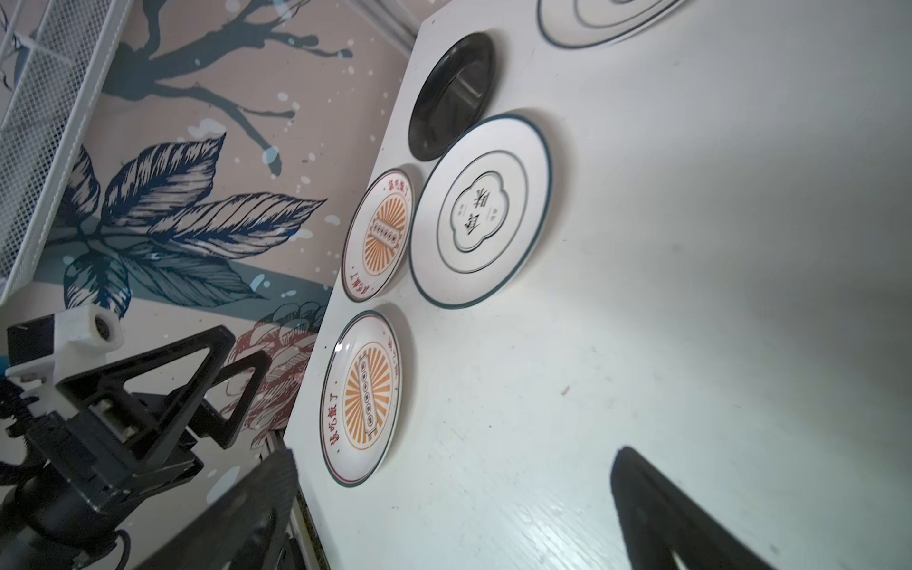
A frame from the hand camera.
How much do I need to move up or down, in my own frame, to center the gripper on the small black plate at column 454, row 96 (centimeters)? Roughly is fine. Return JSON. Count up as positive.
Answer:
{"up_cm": 10}
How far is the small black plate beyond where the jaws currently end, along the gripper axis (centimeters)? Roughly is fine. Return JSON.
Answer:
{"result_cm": 39}
